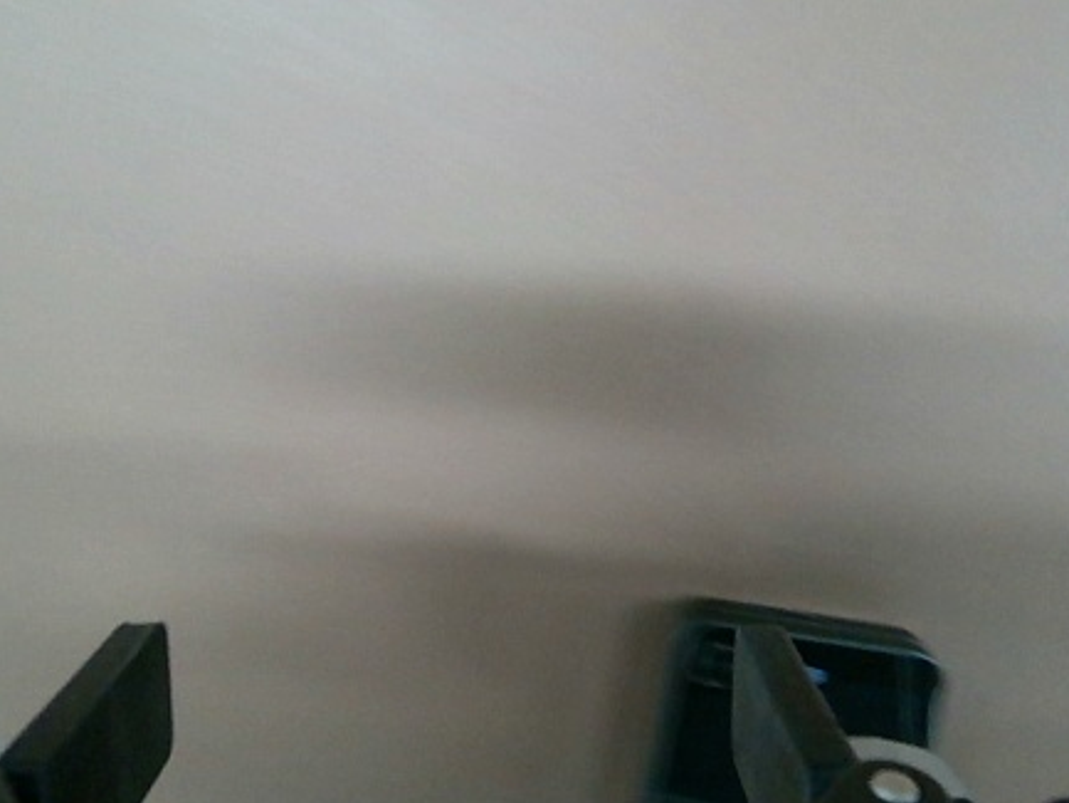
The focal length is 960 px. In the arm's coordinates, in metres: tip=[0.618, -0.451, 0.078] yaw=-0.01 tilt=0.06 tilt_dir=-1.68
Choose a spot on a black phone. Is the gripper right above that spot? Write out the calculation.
Black phone: at (699, 744)
Where the gripper would land: (477, 468)
Error right in the image: about 0.055 m
Error up in the image: about -0.062 m
Image right, in the arm's axes = (cos(yaw), sin(yaw)) = (cos(-0.01), sin(-0.01)) = (1.000, -0.010)
Image up, in the arm's axes = (-sin(yaw), cos(yaw)) = (0.010, 1.000)
Move = error right * image right + error up * image up = 0.055 * (1.000, -0.010) + (-0.062) * (0.010, 1.000) = (0.054, -0.063) m
Goal = tip + move = (0.618, -0.451) + (0.054, -0.063) = (0.672, -0.514) m
Length of the move = sqrt(0.054^2 + (-0.063)^2) = 0.083 m
Lined up (within 0.02 m)? 0.083 >= 0.02, so no
